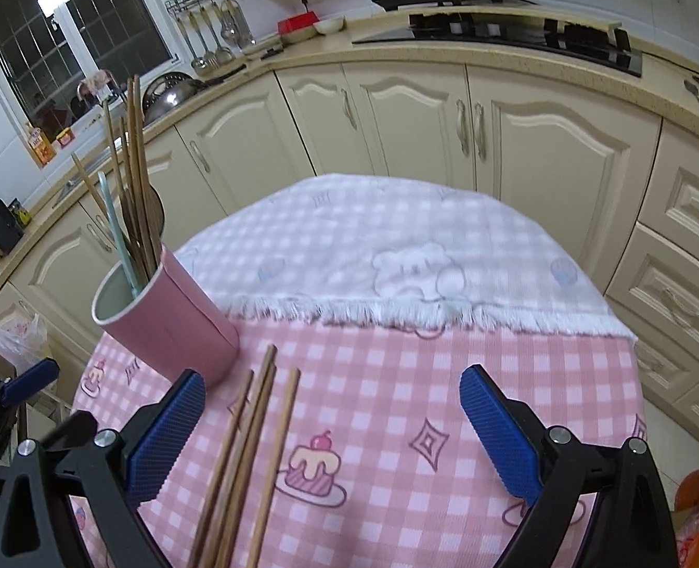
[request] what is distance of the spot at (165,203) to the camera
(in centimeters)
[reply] 100.3 centimeters.
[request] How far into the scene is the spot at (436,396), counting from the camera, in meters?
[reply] 0.199 meters.
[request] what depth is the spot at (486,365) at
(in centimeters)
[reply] 20.2 centimeters.
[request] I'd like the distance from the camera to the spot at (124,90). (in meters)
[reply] 0.967 meters.
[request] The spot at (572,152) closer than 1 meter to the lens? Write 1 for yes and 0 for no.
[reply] 1
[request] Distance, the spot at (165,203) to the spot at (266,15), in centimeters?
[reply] 124.7 centimeters.
